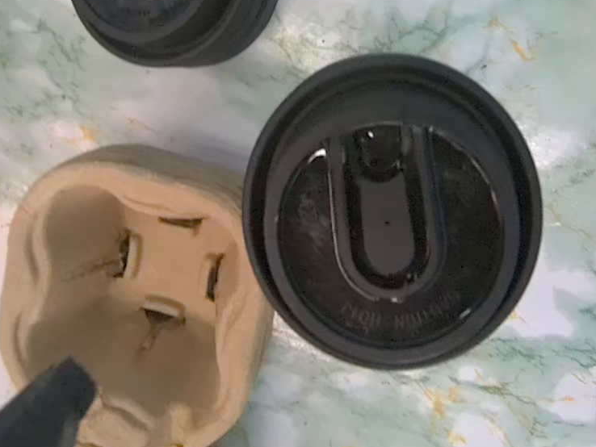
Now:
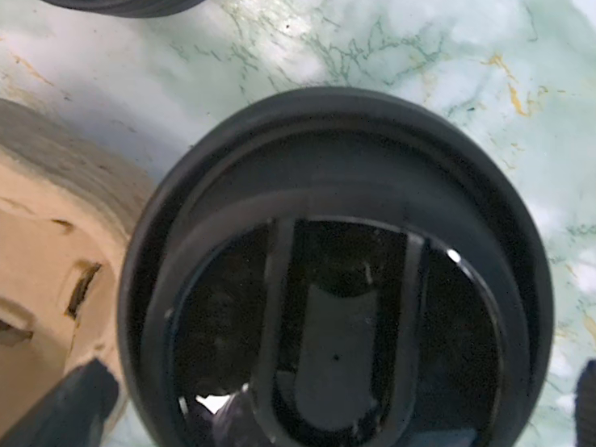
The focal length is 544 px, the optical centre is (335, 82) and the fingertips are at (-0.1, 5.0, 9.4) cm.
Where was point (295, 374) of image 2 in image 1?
[363, 241]
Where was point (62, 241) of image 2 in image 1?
[192, 243]
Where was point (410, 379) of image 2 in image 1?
[439, 226]
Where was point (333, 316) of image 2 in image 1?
[379, 196]
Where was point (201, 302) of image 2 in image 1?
[295, 209]
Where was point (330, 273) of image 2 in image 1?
[371, 167]
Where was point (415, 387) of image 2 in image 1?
[444, 231]
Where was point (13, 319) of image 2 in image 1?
[169, 310]
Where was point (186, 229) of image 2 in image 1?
[275, 168]
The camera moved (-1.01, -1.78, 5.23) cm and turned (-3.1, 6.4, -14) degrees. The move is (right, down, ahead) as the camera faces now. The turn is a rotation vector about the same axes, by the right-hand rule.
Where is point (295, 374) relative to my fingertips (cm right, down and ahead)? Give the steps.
In image 1: (363, 241)
Lens distortion: small
Corrected for the turn = (363, 241) rotated by (3.1, -6.4, 14) degrees = (267, 205)
Disparity in y = 205 - 374 = -169 px
Pixels from centre = 205 - 82 = 123 px
Depth = (focal length * move down - pixels from centre * move ahead) / disparity = (544 * (-1.78) - 123 * 5.23) / (-169) = (-968.32 - 643.29) / (-169) = -1611.61 / (-169) = 9.5 cm
Right of the camera: about -0.7 cm
Down from the camera: about 4.8 cm
Offset = (right, down, depth) - fingertips = (-0.7, 4.8, 9.5) - (-0.1, 5.0, 9.4) = (-0.6, -0.2, 0.1) cm
Between the fingers? yes
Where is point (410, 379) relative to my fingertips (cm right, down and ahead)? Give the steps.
In image 1: (439, 226)
Lens distortion: small
Corrected for the turn = (439, 226) rotated by (3.1, -6.4, 14) degrees = (343, 207)
Disparity in y = 207 - 379 = -172 px
Pixels from centre = 207 - 82 = 125 px
Depth = (focal length * move down - pixels from centre * move ahead) / disparity = (544 * (-1.78) - 125 * 5.23) / (-172) = (-968.32 - 653.75) / (-172) = -1622.07 / (-172) = 9.4 cm
Right of the camera: about 1.3 cm
Down from the camera: about 4.8 cm
Offset = (right, down, depth) - fingertips = (1.3, 4.8, 9.4) - (-0.1, 5.0, 9.4) = (1.4, -0.2, 0.0) cm
Between the fingers? yes
